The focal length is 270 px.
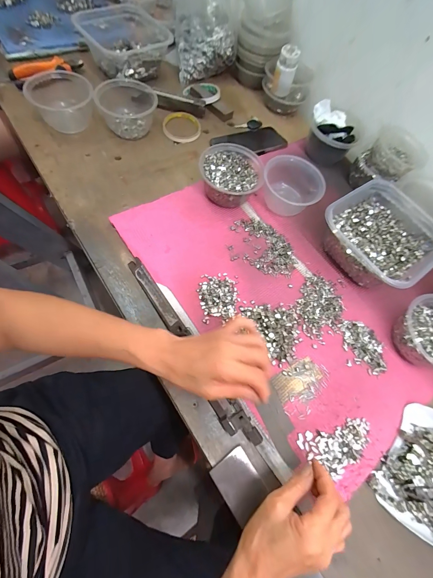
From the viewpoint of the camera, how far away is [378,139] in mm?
510

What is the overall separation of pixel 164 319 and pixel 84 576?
1.304ft

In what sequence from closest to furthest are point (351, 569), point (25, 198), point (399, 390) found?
1. point (351, 569)
2. point (399, 390)
3. point (25, 198)

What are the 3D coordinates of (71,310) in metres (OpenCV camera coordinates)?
(-0.171, 0.026, 0.314)

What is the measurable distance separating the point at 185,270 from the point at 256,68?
57.8 cm

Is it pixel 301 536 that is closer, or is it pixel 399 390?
pixel 301 536

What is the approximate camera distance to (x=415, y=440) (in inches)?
14.22

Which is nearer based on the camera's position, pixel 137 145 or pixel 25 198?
pixel 137 145

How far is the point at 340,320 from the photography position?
1.412 ft

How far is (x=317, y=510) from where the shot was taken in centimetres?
26.4

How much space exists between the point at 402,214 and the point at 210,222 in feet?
1.145

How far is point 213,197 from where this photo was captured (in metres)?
0.478

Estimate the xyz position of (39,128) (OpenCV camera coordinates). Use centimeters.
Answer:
(-34.9, -31.6, 52.4)

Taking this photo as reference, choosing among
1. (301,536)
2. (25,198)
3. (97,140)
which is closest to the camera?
(301,536)

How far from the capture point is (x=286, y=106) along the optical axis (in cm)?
64.1

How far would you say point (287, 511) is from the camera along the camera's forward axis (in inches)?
10.77

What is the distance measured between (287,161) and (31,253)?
0.918 m

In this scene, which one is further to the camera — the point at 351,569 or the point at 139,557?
the point at 139,557

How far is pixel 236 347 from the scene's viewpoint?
29.8 cm

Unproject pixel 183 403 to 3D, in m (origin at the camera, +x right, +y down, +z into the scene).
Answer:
(-0.044, 0.156, 0.362)

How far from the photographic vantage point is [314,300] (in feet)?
1.434

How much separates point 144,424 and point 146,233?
38.1 centimetres

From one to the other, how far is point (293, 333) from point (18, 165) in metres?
1.175
